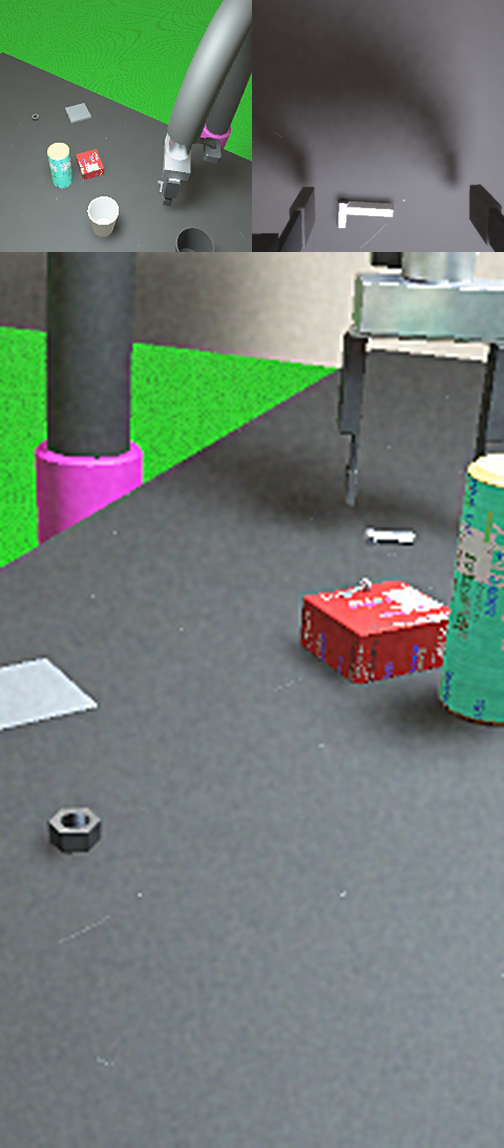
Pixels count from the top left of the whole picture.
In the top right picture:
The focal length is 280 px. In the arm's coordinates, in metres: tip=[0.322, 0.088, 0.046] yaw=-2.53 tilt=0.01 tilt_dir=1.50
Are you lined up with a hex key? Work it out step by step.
Hex key: at (360, 209)
Going straight down, the gripper lands at: (389, 184)
Offset right in the picture ≈ -0.019 m
Offset up in the picture ≈ -0.013 m
Picture right, in the arm's axes = (cos(yaw), sin(yaw)) = (cos(-2.53), sin(-2.53)) = (-0.819, -0.574)
Picture up, in the arm's axes = (-sin(yaw), cos(yaw)) = (0.574, -0.819)
Move = offset right × picture right + offset up × picture up = -0.019 × (-0.819, -0.574) + (-0.013) × (0.574, -0.819) = (0.008, 0.022) m
Goal = tip + move = (0.322, 0.088) + (0.008, 0.022) = (0.330, 0.110) m
Length of the move = √(0.008² + 0.022²) = 0.023 m
Lined up (within 0.02 m)? 0.023 ≥ 0.02, so no
